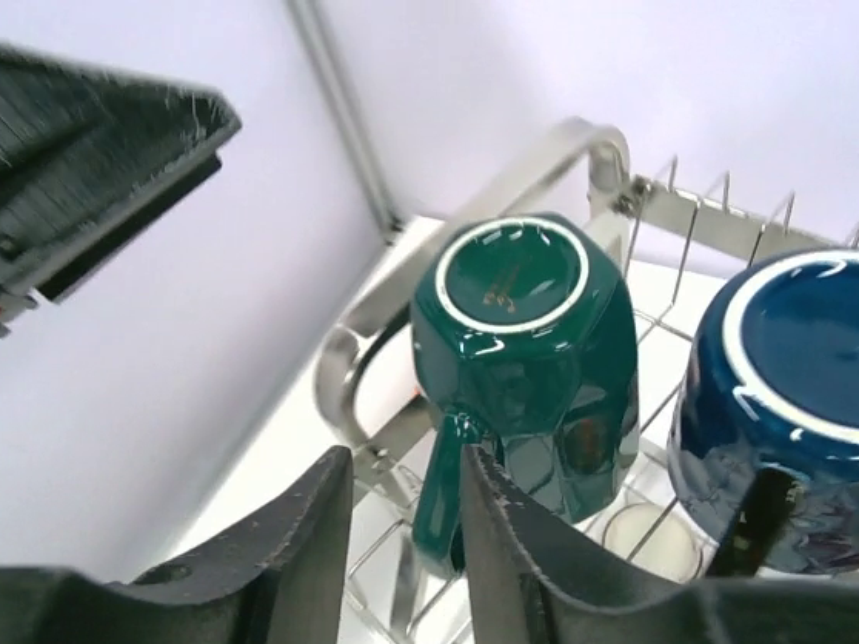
<question>What horizontal direction, left or right, takes the upturned teal mug at (521, 355) to the navy mug at (805, 385) in this picture?</question>
<answer>right</answer>
<question>Will the fingertips stop short of the upturned teal mug at (521, 355) if the gripper is pushed forward 5 centimeters? Write 1 for yes and 0 for no.</question>
<answer>0</answer>
